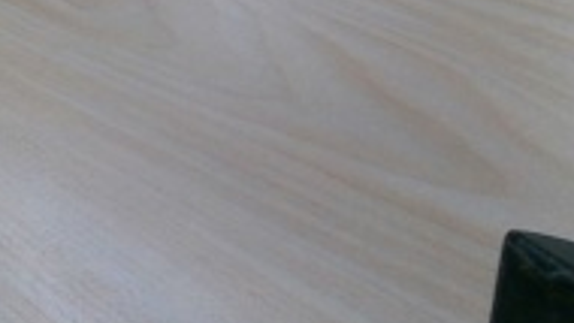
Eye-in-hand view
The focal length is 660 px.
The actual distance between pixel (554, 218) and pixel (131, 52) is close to 0.115 metres.
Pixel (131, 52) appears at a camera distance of 0.187 metres.
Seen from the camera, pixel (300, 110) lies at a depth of 0.176 metres.
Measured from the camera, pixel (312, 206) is 0.159 metres away.
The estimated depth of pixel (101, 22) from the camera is 0.195 metres.
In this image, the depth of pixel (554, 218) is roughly 0.160 metres.
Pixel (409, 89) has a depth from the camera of 0.182 metres.
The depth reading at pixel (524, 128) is 0.176 metres.
